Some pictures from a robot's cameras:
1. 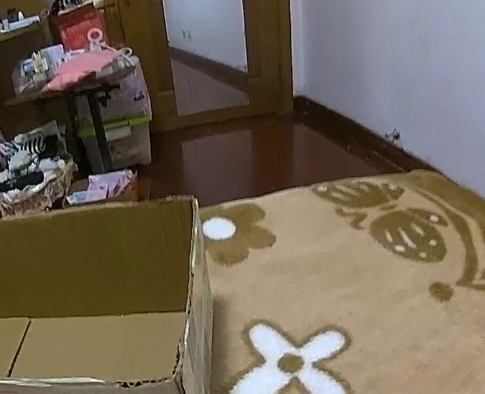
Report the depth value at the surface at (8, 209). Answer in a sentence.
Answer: I'd say 1.11 m.
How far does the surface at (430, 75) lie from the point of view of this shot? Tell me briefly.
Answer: Roughly 1.30 m from the viewpoint.
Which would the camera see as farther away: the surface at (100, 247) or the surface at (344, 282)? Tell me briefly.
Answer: Probably the surface at (344, 282).
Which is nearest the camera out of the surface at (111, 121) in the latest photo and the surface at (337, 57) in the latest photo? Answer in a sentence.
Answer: The surface at (111, 121) in the latest photo is closer to the camera.
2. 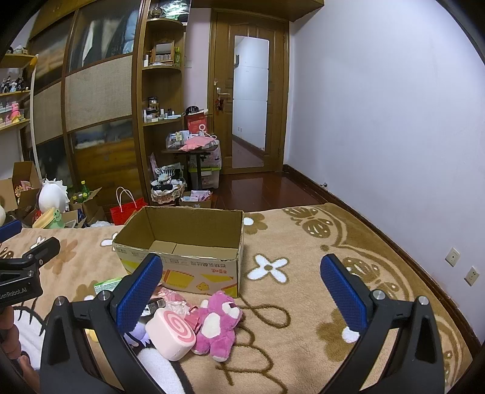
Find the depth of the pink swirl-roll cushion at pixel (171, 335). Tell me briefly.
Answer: 0.20 m, roughly.
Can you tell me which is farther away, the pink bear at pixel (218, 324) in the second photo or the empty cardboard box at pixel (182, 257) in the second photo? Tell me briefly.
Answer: the empty cardboard box
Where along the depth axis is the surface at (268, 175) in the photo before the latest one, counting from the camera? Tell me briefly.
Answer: Somewhere near 1.59 m.
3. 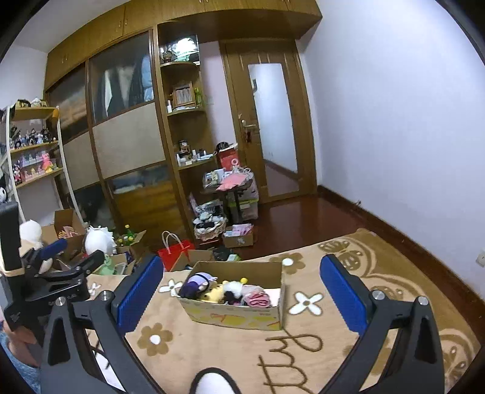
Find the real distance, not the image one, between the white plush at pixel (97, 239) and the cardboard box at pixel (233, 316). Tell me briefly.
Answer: Estimated: 1.05 m.
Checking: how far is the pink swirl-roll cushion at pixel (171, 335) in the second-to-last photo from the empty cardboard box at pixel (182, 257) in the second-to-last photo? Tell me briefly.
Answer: About 0.12 m apart.
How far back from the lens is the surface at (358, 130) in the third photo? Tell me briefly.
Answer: Maybe 1.31 m.
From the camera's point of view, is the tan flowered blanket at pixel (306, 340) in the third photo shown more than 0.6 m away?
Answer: No.
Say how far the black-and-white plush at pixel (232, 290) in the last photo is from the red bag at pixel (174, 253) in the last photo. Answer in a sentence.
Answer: I'd say 0.73 m.
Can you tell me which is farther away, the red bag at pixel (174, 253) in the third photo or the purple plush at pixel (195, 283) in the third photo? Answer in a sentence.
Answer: That's the red bag.
